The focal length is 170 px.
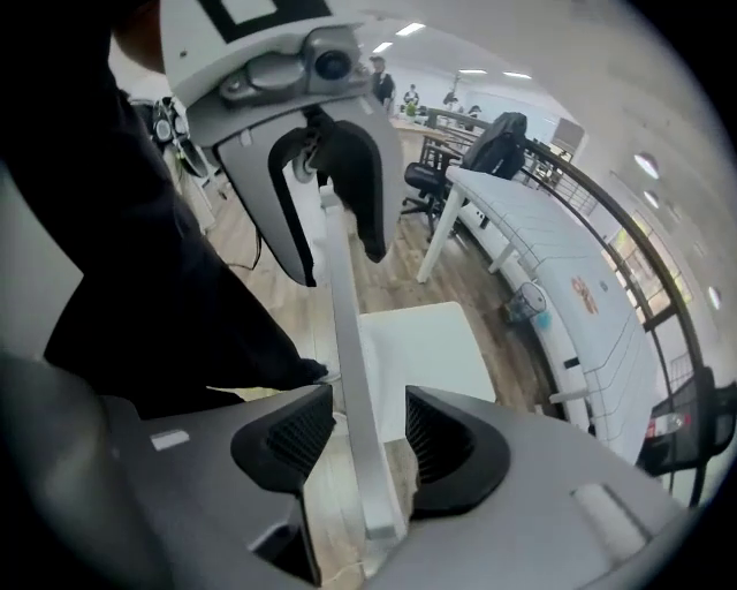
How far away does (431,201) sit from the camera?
1.451m

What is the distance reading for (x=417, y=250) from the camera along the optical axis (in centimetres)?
137.4

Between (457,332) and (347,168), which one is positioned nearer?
(347,168)

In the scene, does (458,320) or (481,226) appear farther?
(481,226)

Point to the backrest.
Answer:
(346, 346)

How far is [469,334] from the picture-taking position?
56.8 cm

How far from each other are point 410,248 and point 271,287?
1.109 metres

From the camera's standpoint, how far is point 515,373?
878 mm

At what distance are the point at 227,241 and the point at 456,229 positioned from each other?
223.7cm

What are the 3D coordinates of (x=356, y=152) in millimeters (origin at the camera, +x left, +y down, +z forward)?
(7, -93, 92)

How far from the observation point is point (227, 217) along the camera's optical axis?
5.144 feet

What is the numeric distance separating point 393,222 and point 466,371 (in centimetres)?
57.4

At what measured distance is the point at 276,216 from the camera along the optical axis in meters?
0.079

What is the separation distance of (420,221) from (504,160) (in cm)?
90.4

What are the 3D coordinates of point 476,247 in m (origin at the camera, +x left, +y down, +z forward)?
(-1.024, -0.491, 1.454)

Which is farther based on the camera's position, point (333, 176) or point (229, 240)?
point (229, 240)

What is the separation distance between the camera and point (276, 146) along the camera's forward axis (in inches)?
2.56

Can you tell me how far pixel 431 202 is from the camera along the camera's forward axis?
1454mm
